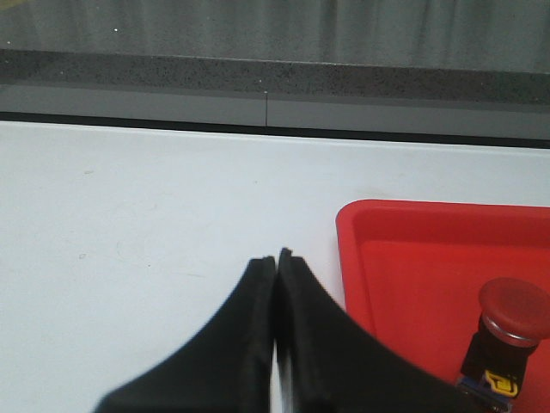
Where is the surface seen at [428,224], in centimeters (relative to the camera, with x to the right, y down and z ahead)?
(13.2, 3.3, 36.7)

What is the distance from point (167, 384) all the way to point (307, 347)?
24mm

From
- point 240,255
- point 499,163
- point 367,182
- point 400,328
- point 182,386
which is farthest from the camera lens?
point 499,163

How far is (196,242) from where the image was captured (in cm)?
36.9

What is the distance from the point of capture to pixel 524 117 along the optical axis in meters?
0.520

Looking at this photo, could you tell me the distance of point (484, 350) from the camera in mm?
223

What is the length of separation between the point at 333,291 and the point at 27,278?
0.237 meters

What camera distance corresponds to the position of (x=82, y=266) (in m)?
0.342

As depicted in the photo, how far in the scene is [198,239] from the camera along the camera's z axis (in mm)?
373

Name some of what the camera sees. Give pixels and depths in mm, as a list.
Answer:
- red tray (412,258): 356 mm

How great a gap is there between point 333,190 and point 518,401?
24.3cm

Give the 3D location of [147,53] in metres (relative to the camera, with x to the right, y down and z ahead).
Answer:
(-0.153, -0.160, 0.507)

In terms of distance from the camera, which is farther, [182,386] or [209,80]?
[209,80]

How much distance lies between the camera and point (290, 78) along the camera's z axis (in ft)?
1.651

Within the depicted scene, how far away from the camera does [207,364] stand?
6.8cm

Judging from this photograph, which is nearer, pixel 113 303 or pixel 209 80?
pixel 113 303

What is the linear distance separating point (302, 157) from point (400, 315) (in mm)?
244

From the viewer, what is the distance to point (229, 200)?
0.425m
